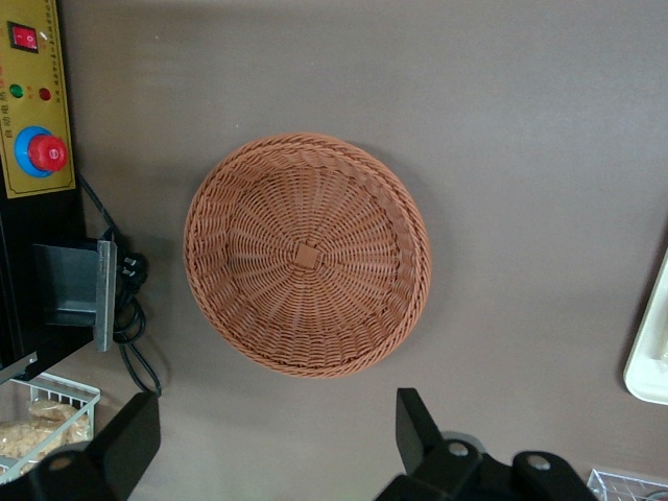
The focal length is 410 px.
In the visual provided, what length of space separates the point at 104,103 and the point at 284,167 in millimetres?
252

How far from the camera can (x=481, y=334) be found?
0.510 m

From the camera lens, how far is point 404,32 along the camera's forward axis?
1.409 ft

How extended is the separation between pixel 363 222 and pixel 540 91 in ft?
0.763

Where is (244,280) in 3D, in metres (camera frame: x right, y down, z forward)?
(-0.121, 0.032, 0.530)

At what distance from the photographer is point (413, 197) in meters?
0.476

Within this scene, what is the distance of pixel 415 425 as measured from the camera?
12.1cm

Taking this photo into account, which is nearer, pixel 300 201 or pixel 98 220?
pixel 300 201

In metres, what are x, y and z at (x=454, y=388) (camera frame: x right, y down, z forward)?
(0.157, 0.177, 0.538)

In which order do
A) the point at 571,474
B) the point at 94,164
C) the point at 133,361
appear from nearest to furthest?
the point at 571,474 → the point at 94,164 → the point at 133,361

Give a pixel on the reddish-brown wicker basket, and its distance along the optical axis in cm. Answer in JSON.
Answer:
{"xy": [307, 254], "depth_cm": 50.0}

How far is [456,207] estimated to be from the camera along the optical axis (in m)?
0.471

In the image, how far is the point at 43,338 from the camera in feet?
1.675

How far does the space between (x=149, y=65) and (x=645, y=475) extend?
81.3 cm

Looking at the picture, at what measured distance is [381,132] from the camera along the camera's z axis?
0.461 meters

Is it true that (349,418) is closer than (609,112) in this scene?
No

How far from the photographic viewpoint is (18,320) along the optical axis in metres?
0.472

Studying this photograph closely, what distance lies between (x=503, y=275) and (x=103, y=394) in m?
0.631
